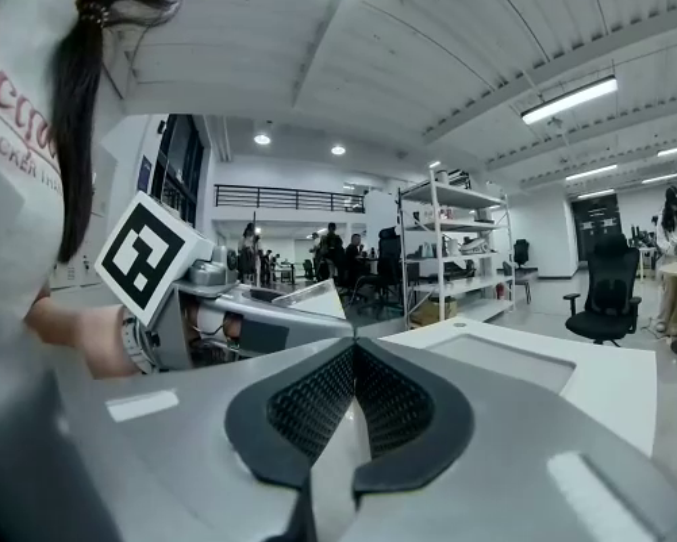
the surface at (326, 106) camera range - 5.0 feet
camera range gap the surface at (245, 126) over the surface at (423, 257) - 8.1 feet
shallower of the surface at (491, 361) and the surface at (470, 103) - the surface at (491, 361)
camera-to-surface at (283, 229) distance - 20.5 feet
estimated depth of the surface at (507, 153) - 7.0 feet
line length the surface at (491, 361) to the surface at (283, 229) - 21.1 feet
